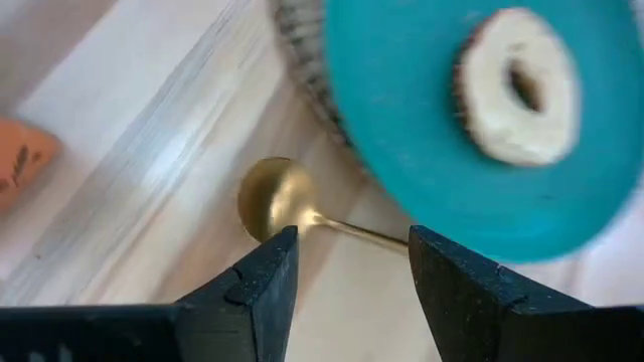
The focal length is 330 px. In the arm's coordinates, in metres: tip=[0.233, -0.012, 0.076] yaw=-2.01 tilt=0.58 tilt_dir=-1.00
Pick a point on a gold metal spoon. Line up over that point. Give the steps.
Gold metal spoon: pixel (277, 199)
Spot straight below the gripper: (296, 235)
Error right in the image ≈ -0.016 m
Error up in the image ≈ 0.018 m
Image right, in the arm's axes = (cos(yaw), sin(yaw)) = (cos(-2.01), sin(-2.01)) = (-0.425, -0.905)
Image up, in the arm's axes = (-sin(yaw), cos(yaw)) = (0.905, -0.425)
Move = error right * image right + error up * image up = -0.016 * (-0.425, -0.905) + 0.018 * (0.905, -0.425) = (0.023, 0.007) m
Target = tip + move = (0.233, -0.012) + (0.023, 0.007) = (0.256, -0.005) m
Distance to move = sqrt(0.023^2 + 0.007^2) = 0.024 m
Lined up before the move (within 0.02 m)? 0.024 >= 0.02, so no
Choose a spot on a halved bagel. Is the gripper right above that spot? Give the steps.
Halved bagel: pixel (516, 85)
Spot straight below the gripper: (296, 235)
Error right in the image ≈ 0.137 m
Error up in the image ≈ 0.094 m
Image right, in the arm's axes = (cos(yaw), sin(yaw)) = (cos(-2.01), sin(-2.01)) = (-0.425, -0.905)
Image up, in the arm's axes = (-sin(yaw), cos(yaw)) = (0.905, -0.425)
Move = error right * image right + error up * image up = 0.137 * (-0.425, -0.905) + 0.094 * (0.905, -0.425) = (0.027, -0.164) m
Target = tip + move = (0.233, -0.012) + (0.027, -0.164) = (0.260, -0.176) m
Distance to move = sqrt(0.027^2 + (-0.164)^2) = 0.166 m
Lined up (within 0.02 m)? 0.166 >= 0.02, so no
